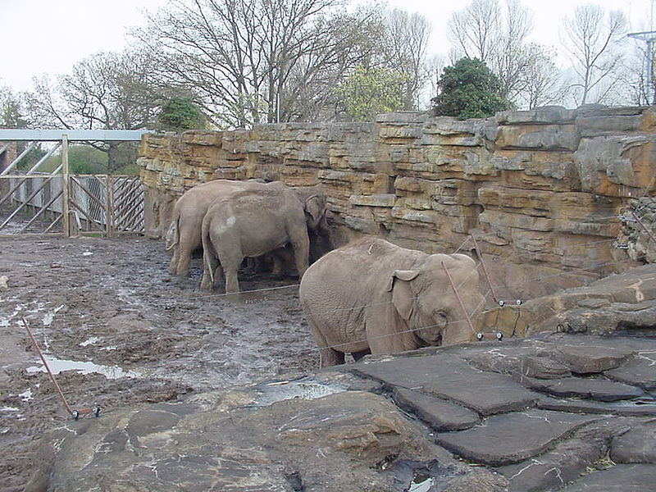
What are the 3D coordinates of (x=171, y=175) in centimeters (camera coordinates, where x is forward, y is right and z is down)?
(2303, -466, -212)

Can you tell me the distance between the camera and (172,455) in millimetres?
3021

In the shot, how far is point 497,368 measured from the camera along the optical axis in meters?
4.12

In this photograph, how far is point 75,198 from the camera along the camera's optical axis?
31234 millimetres

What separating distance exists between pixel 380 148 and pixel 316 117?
1828cm

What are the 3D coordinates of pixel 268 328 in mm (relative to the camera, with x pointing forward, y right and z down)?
(12461, -960, 1331)

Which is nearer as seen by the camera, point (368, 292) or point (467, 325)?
point (467, 325)

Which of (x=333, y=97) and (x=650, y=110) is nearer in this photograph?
(x=650, y=110)

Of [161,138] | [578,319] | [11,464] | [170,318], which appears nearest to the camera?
[578,319]

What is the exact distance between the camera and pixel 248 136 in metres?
19.4

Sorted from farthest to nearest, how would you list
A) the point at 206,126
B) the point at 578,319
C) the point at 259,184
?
the point at 206,126, the point at 259,184, the point at 578,319

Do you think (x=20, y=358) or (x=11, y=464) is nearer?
(x=11, y=464)

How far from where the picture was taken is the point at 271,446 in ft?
10.1

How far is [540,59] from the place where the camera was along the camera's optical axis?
96.4ft

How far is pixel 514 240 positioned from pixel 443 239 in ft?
6.49

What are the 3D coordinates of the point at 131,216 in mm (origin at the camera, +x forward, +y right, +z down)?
(27656, -7040, -1073)

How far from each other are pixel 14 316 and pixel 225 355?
4.45 meters

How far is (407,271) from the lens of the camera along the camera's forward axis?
7801mm

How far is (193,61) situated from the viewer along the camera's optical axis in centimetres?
3148

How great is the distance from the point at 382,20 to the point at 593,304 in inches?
1099

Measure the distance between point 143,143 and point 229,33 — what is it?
8.54m

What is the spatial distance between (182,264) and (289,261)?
2.39 m

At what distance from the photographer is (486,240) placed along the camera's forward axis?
11.5m
